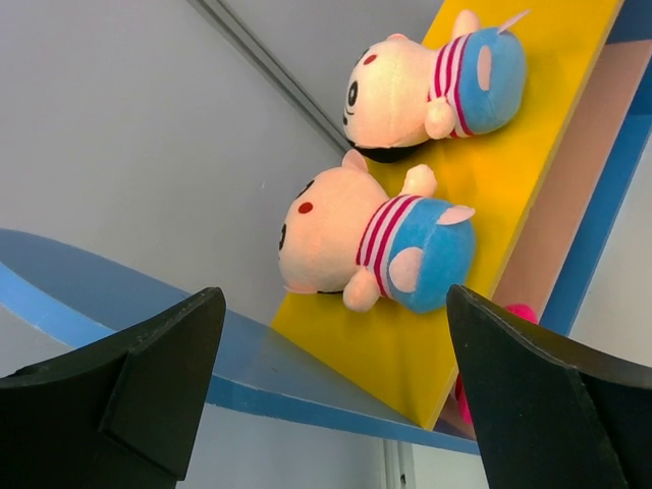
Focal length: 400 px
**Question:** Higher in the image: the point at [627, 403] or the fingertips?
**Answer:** The fingertips.

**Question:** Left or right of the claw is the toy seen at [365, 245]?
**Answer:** Right.

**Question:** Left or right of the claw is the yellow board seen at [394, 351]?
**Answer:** Right.

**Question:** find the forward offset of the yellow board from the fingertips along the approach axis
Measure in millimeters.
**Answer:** Around 62 mm.

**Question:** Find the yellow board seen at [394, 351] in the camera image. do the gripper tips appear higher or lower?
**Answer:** Higher.

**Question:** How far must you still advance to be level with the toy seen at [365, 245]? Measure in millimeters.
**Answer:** Around 113 mm.

